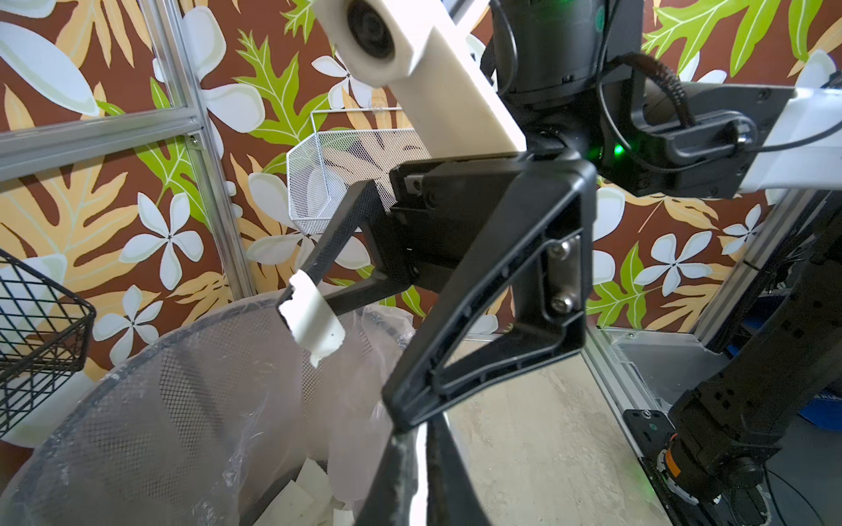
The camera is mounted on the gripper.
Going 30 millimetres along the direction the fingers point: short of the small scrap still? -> Yes.
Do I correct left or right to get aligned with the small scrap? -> Left.
